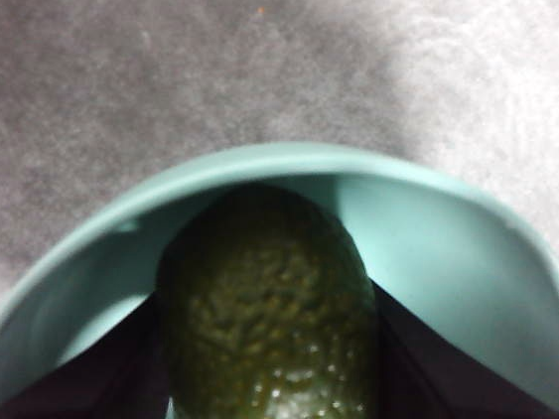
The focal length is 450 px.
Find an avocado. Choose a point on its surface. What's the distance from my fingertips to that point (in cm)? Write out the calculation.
Where the fingertips would meet: at (275, 289), depth ~ 12.3 cm
Avocado: at (269, 311), depth ~ 7.5 cm
Forward = object depth - fingertip depth = 7.5 - 12.3 = -4.8 cm
Right of the fingertips ~ -0.1 cm
Down from the fingertips ~ -0.8 cm
Total distance = sqrt(forward**2 + right**2 + down**2) = sqrt((-4.8)**2 + (-0.1)**2 + (-0.8)**2) = 4.9 cm
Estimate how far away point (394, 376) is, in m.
0.09
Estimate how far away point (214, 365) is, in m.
0.07
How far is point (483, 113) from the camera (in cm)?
13.3
